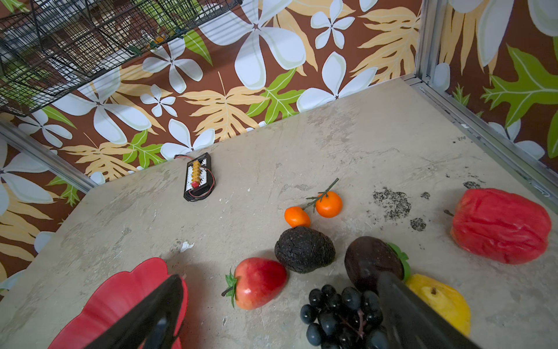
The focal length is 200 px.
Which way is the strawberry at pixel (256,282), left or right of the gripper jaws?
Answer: Left, that's it.
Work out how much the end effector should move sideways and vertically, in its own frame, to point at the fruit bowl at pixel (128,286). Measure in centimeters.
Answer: Aligning the claw with the fruit bowl at pixel (128,286) in gripper coordinates takes 25.4 centimeters to the left and 22.5 centimeters down.
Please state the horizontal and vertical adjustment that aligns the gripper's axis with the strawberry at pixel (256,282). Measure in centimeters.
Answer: To line the gripper up with the strawberry at pixel (256,282) in its own frame, it should move 2.6 centimeters to the left and 14.7 centimeters down.
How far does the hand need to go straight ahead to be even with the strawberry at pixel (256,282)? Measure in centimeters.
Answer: 10.8 centimeters along the approach axis.
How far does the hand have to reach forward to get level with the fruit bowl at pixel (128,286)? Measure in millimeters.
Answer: About 159 millimeters, forward only.
